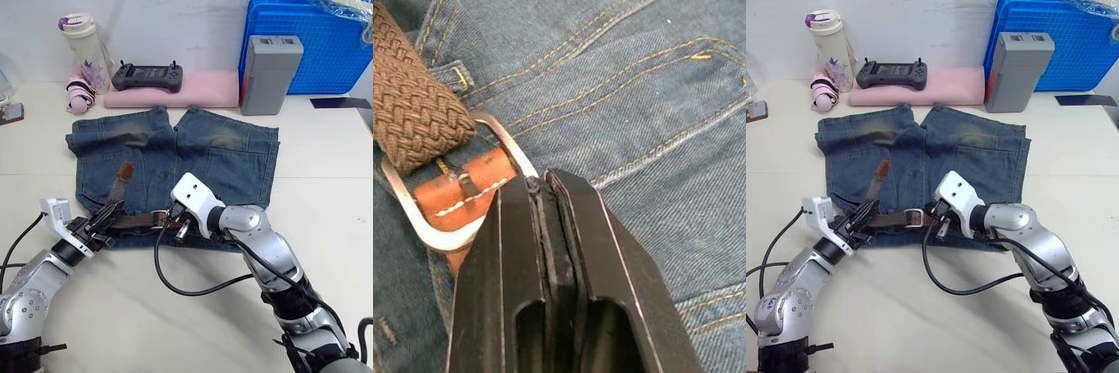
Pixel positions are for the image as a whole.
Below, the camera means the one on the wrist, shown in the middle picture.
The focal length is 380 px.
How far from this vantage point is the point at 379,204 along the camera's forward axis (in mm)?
115

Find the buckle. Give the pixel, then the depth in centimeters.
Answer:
[450, 192], 10.8 centimeters

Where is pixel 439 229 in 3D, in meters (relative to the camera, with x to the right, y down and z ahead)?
(-0.034, 0.012, 0.102)

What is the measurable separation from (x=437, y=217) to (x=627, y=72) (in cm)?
9.9

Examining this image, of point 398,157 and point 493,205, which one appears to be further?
point 398,157

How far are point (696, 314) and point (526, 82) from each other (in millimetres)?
101

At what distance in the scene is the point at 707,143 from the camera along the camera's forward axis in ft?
0.489

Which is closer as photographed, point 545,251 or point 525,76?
point 545,251

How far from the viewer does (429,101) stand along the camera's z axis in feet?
0.382

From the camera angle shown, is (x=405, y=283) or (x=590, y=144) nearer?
(x=405, y=283)

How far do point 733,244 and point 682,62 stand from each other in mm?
81

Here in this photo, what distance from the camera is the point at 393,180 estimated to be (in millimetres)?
109

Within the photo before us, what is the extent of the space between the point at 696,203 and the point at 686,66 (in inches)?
2.58

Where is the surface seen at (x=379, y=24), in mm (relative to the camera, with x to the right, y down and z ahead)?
(-65, -59, 128)

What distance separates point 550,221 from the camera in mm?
73

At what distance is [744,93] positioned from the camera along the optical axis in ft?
0.552

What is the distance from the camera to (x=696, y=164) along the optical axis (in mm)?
144

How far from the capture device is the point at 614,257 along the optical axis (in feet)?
0.211
